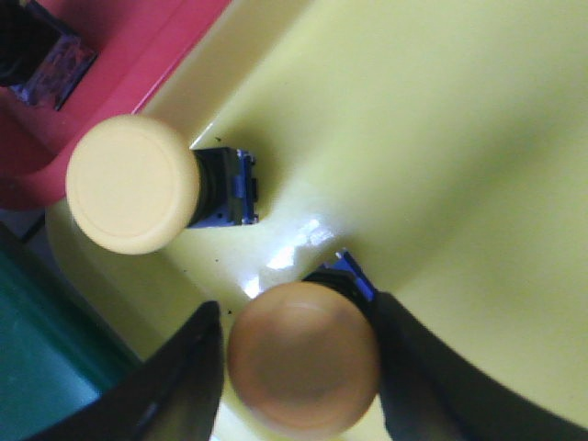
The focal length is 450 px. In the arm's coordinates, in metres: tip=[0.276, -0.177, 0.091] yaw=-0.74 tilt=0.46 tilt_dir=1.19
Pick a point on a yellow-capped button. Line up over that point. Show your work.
Yellow-capped button: at (303, 359)
Where the gripper would land: (302, 334)
Gap right in the image ≈ 0.003 m
Gap up in the image ≈ -0.003 m
Image right, in the arm's axes = (cos(yaw), sin(yaw)) = (cos(-0.74), sin(-0.74)) = (0.738, -0.674)
Image up, in the arm's axes = (-sin(yaw), cos(yaw)) = (0.674, 0.738)
Move = gap right × image right + gap up × image up = 0.003 × (0.738, -0.674) + (-0.003) × (0.674, 0.738) = (0.000, -0.004) m
Goal = tip + move = (0.276, -0.177) + (0.000, -0.004) = (0.276, -0.181) m
Distance to move = √(0.000² + (-0.004)²) = 0.004 m
Already lined up (within 0.02 m)? 0.004 < 0.02, so yes
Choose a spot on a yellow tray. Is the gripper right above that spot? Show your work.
Yellow tray: at (441, 138)
Where the gripper would land: (302, 334)
Gap right in the image ≈ 0.047 m
Gap up in the image ≈ 0.064 m
Image right, in the arm's axes = (cos(yaw), sin(yaw)) = (cos(-0.74), sin(-0.74)) = (0.738, -0.674)
Image up, in the arm's axes = (-sin(yaw), cos(yaw)) = (0.674, 0.738)
Move = gap right × image right + gap up × image up = 0.047 × (0.738, -0.674) + 0.064 × (0.674, 0.738) = (0.078, 0.016) m
Goal = tip + move = (0.276, -0.177) + (0.078, 0.016) = (0.354, -0.161) m
Distance to move = √(0.078² + 0.016²) = 0.080 m
Lined up (within 0.02 m)? 0.080 ≥ 0.02, so no
